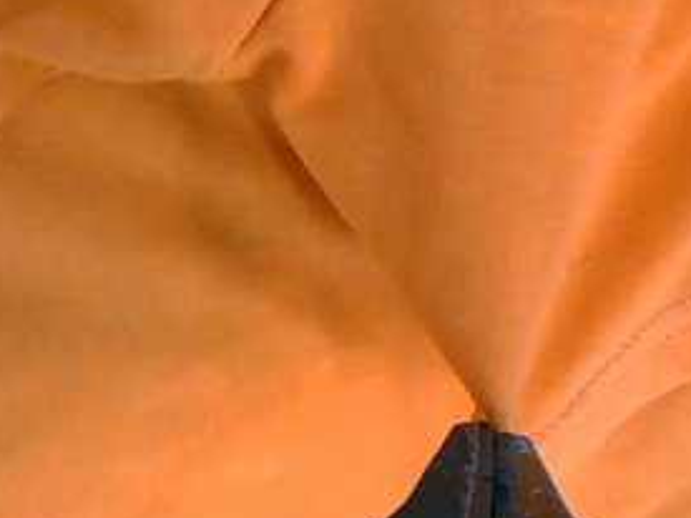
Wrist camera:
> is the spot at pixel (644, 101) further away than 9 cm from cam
yes
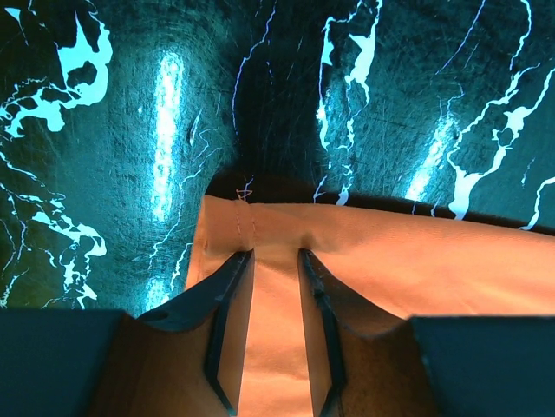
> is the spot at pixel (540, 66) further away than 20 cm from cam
no
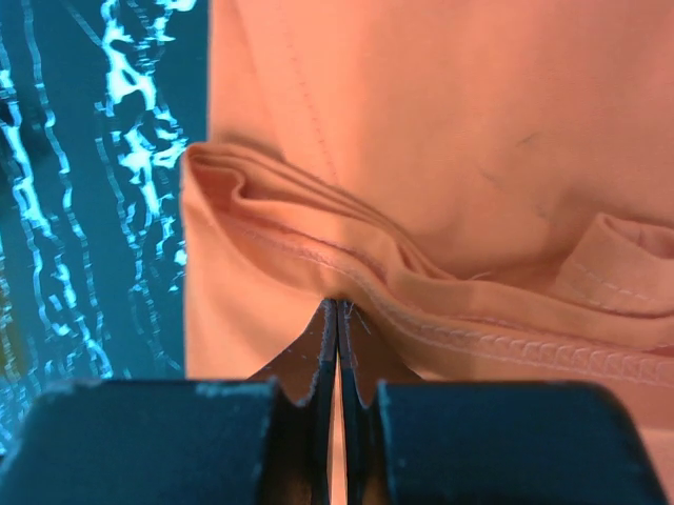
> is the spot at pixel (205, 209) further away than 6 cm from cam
yes
